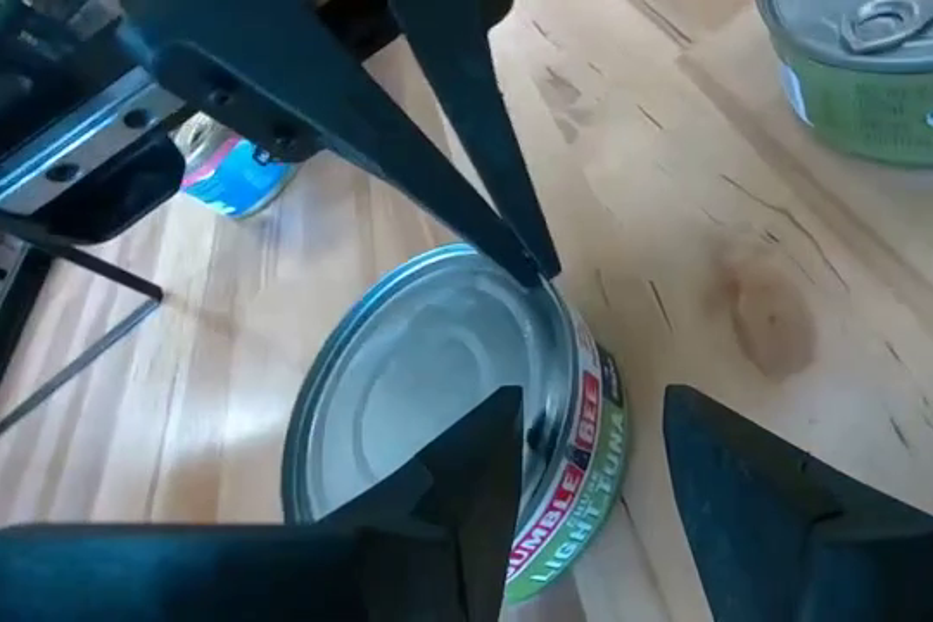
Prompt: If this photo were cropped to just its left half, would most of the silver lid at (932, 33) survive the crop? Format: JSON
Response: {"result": "no"}

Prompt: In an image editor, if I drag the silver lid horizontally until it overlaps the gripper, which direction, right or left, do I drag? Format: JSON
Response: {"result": "left"}

